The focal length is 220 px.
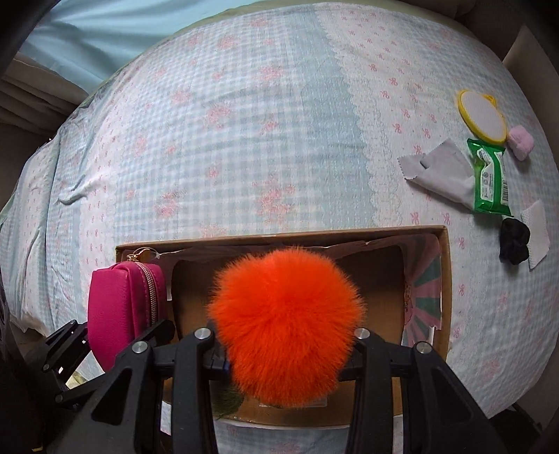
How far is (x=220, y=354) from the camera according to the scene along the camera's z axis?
7.2 cm

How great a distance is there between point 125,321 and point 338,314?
12.8 centimetres

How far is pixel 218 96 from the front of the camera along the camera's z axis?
0.925ft

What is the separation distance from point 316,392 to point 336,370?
0.011 m

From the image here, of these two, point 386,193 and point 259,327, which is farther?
point 386,193

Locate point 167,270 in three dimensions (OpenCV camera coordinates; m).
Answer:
(-0.149, 0.041, 0.256)

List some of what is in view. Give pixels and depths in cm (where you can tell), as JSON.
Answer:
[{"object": "orange pompom", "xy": [284, 325], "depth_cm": 7.0}, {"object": "pink puff", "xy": [521, 141]}, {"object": "pouch", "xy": [122, 310], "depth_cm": 10.6}, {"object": "green wipes pack", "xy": [490, 177]}, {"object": "black scrunchie", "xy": [514, 241]}, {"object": "yellow round mirror", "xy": [481, 117]}]

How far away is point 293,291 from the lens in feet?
0.254

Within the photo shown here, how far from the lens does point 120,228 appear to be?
0.310 m

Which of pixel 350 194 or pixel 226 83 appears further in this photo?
pixel 226 83

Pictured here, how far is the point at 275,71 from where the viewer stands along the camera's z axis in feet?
0.870

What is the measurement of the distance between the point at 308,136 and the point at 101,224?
42.3 cm

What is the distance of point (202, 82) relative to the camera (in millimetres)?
293

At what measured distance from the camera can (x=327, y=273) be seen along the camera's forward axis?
0.084m

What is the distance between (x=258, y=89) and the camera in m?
0.268

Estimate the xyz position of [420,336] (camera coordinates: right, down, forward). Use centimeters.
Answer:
(13.6, 9.4, 15.9)

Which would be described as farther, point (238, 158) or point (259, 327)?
point (238, 158)

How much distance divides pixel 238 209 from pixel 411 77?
34.9cm
